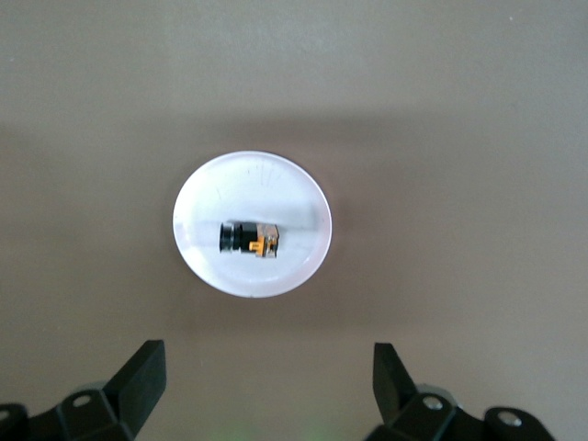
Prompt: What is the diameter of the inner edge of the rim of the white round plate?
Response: 7 in

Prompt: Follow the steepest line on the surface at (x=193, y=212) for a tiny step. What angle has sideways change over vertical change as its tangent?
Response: 74°

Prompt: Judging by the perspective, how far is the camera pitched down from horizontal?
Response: 68°

